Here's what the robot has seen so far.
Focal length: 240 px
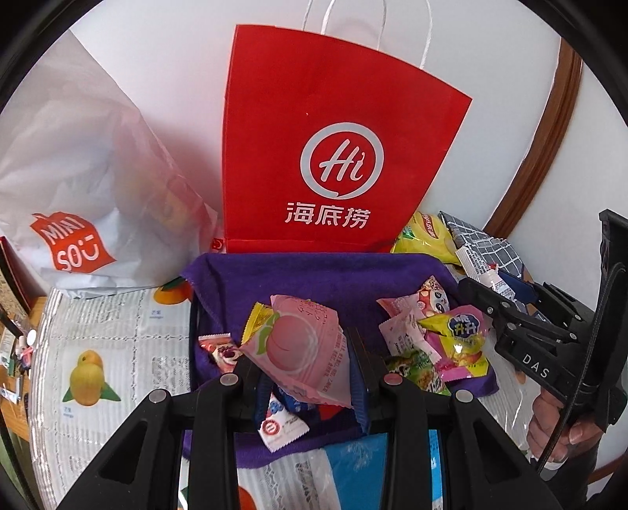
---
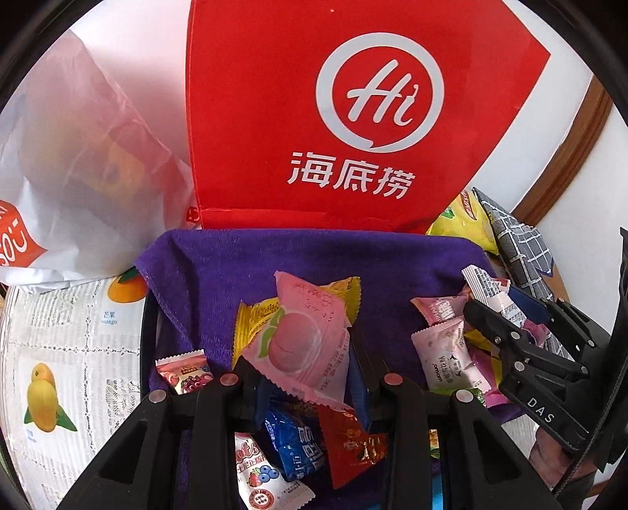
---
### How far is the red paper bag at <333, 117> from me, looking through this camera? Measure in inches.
4.7

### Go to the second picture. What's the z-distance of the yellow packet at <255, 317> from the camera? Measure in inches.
6.2

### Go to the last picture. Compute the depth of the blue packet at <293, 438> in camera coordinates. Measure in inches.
4.4

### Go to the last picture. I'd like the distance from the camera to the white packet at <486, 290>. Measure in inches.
5.3

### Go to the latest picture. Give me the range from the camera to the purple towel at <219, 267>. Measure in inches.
7.3

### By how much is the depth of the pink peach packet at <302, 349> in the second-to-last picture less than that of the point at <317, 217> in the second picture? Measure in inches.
3.8

